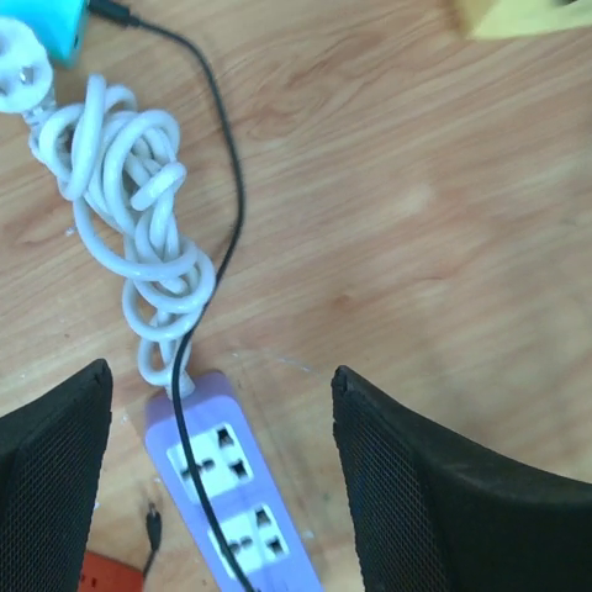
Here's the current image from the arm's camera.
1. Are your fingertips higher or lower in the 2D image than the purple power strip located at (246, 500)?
The fingertips are higher in the 2D image.
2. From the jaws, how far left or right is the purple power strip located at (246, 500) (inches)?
Looks like 0.5 in to the right.
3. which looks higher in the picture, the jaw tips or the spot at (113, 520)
The jaw tips are higher in the picture.
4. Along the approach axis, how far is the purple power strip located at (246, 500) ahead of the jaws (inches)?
0.5 in ahead.
